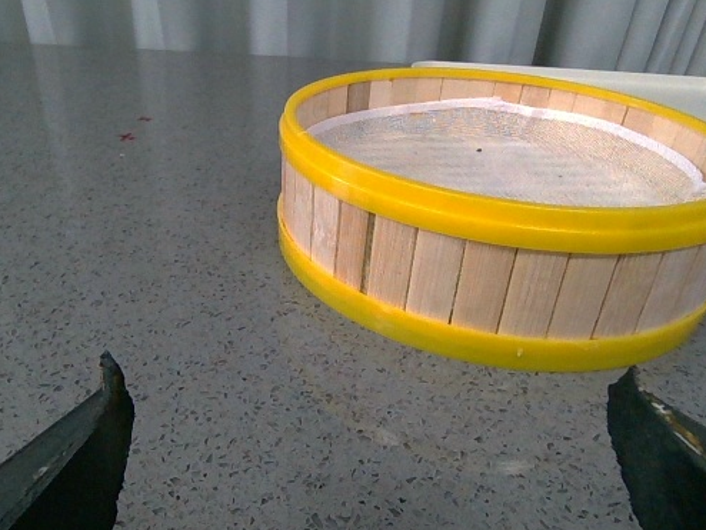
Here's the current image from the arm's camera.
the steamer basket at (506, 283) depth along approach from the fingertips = 97 millimeters
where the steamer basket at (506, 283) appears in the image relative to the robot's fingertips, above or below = above
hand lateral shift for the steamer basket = right: 60 millimeters
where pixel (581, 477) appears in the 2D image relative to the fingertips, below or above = below
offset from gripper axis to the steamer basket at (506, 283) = right: 60 millimeters, then down: 32 millimeters
